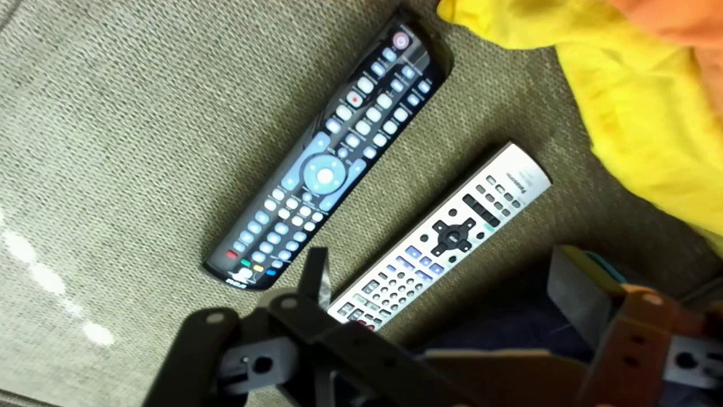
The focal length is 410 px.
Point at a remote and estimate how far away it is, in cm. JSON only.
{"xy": [400, 72], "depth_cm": 22.7}
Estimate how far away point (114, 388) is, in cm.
33.7
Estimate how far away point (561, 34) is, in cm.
20.7
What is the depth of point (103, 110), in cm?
23.0
